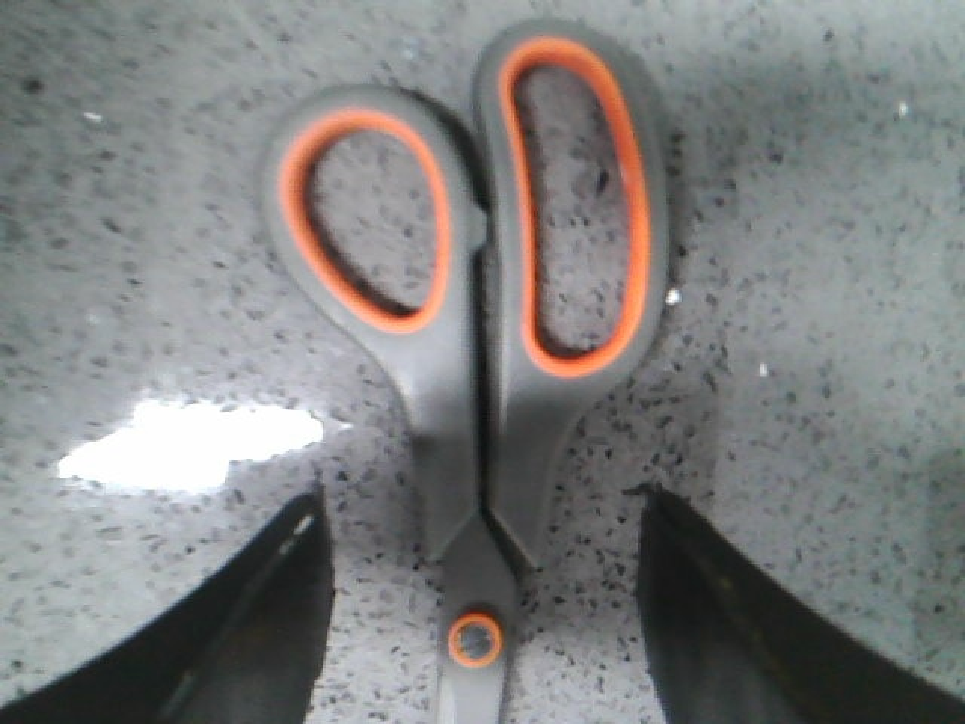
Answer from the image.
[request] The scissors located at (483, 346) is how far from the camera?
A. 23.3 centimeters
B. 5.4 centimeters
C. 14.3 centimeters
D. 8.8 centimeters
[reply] C
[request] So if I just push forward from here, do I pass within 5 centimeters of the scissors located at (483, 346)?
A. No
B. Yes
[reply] B
